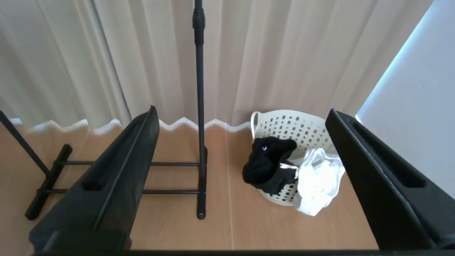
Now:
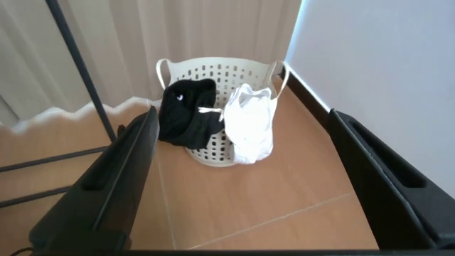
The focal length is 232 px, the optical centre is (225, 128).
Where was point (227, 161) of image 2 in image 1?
[287, 202]
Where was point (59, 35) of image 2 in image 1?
[178, 71]
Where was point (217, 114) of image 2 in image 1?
[293, 170]
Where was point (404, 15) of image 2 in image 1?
out of view
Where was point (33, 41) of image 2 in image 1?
[161, 75]
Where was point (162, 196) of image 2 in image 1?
[229, 216]
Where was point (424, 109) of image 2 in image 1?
out of view
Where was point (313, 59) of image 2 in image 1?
[385, 124]
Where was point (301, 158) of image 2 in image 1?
[353, 214]
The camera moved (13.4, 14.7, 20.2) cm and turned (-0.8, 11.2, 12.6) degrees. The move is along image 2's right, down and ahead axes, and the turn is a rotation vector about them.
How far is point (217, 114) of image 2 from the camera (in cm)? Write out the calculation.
Same point in image 1: (293, 170)
Lens distortion: small
With the camera's turn undone = (293, 170) rotated by (0.8, -11.2, -12.6) degrees = (253, 155)
Parallax in y = 155 - 114 = 41 px
Pixels from centre = 155 - 128 = 27 px
Depth = (focal length * move down - pixels from centre * move ahead) / parallax = (232 * 14.7 - 27 * 20.2) / 41 = (3410.4 - 545.4) / 41 = 2865 / 41 = 69.9 cm
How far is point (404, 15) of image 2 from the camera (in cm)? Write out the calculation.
Same point in image 1: out of view, so can't triangulate
Depth ~ 72.2 cm
